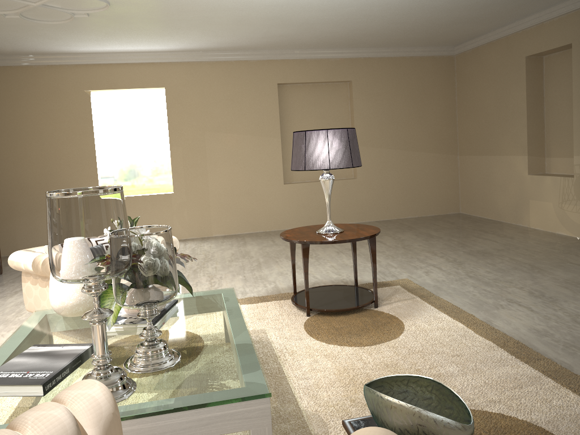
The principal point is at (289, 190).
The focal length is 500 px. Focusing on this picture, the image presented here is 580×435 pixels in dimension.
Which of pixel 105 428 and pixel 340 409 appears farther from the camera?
pixel 340 409

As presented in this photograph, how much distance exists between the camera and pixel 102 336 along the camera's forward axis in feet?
5.37

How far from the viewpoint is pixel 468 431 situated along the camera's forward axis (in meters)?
1.37

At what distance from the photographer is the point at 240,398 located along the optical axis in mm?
2485

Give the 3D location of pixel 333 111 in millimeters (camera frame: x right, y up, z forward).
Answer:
(606, 1087, 6924)

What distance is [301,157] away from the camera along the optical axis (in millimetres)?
3189

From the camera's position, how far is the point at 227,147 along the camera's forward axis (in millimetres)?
6520

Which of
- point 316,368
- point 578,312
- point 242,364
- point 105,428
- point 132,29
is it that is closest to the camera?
point 105,428

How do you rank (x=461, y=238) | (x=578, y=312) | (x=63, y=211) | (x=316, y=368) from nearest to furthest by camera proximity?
(x=63, y=211), (x=316, y=368), (x=578, y=312), (x=461, y=238)

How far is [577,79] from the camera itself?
493 centimetres

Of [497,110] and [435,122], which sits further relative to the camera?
[435,122]

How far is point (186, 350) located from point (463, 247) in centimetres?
368

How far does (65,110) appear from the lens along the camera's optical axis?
6099 mm

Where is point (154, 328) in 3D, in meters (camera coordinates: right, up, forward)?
(-0.51, -0.52, 1.88)

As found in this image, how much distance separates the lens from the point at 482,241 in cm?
518

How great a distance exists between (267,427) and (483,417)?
2.88 ft

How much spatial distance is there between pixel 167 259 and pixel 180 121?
4795 millimetres

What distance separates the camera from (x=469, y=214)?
7012mm

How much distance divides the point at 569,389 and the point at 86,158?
5.63 metres

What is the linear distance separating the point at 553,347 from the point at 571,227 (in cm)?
309

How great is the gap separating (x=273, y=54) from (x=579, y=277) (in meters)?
4.40

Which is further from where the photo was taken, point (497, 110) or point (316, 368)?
point (497, 110)

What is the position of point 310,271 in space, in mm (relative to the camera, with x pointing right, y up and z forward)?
(177, -707, 4409)
